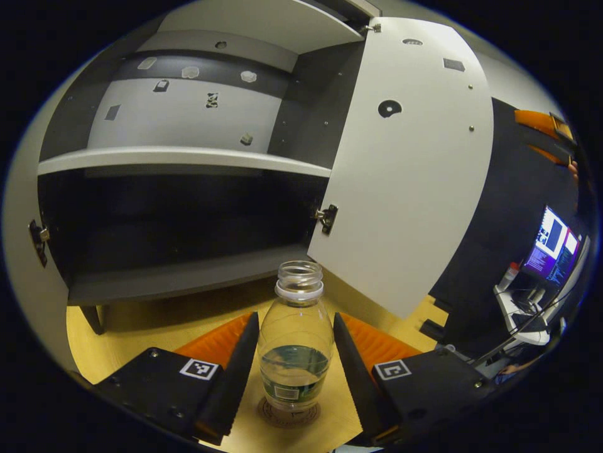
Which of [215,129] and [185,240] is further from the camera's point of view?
[215,129]

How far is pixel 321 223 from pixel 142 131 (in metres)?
0.452

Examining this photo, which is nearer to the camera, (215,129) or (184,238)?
(184,238)

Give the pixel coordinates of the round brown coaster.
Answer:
(286,418)

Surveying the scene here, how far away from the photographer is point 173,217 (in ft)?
1.309

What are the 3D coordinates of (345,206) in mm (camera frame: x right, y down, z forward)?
(74, -39, 331)

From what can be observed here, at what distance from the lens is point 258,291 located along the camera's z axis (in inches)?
16.49

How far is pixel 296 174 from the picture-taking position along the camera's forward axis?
42.6 cm

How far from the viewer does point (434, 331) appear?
14.06 inches

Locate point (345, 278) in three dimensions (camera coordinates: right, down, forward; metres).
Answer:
(0.078, 0.104, 0.339)

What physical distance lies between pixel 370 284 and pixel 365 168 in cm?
21.0

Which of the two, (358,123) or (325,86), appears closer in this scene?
(358,123)

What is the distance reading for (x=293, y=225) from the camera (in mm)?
450

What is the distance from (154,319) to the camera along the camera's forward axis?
25.7cm

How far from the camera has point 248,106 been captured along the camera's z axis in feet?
1.342

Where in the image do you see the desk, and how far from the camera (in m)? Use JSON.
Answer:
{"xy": [147, 324], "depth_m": 0.239}

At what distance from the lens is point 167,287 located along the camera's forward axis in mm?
217

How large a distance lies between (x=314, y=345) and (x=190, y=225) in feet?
1.253

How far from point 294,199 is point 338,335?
357 mm
